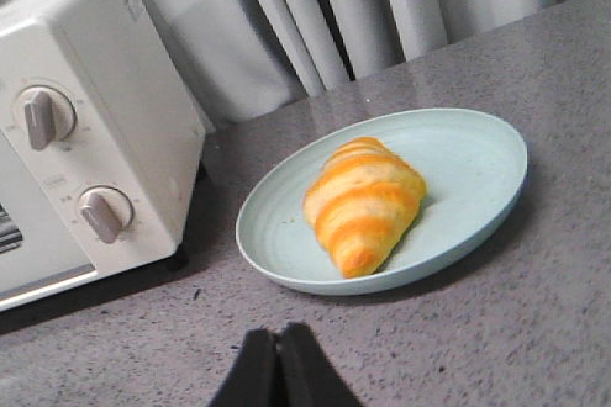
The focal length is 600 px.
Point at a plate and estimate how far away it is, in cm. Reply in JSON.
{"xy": [469, 156], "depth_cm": 42.8}
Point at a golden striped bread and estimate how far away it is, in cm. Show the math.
Pixel: (365, 196)
Endpoints: (325, 248), (399, 156)
Apparent span = √((399 − 325)² + (248 − 156)²) = 118 px
Actual span ≈ 7.6 cm
Distance from the camera = focal length × actual span / apparent span = 600 × 7.6 / 118 = 38.6 cm
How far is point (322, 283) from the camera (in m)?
0.340
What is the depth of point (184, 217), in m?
0.455
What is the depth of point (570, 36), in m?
0.542
